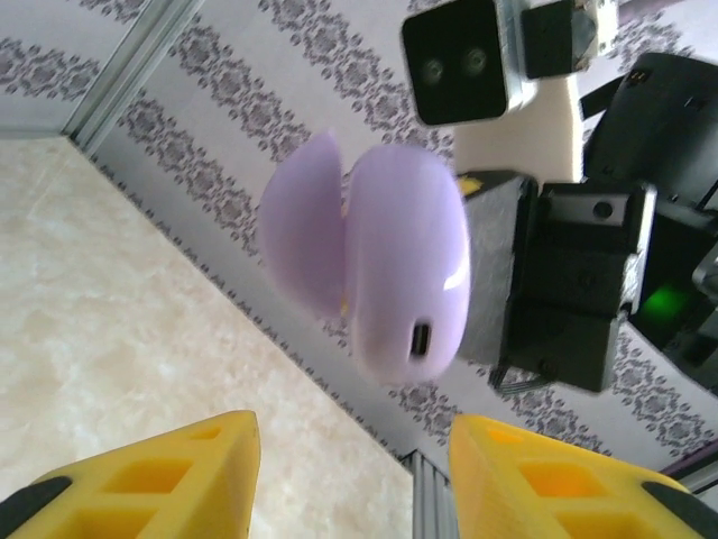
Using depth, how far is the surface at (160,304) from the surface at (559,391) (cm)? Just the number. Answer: 59
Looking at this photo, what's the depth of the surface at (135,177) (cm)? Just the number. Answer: 68
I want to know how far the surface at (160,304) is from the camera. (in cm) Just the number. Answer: 52
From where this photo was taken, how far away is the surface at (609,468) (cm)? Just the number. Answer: 7
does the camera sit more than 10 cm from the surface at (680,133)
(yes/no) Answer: Yes.
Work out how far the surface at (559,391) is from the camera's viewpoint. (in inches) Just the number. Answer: 27
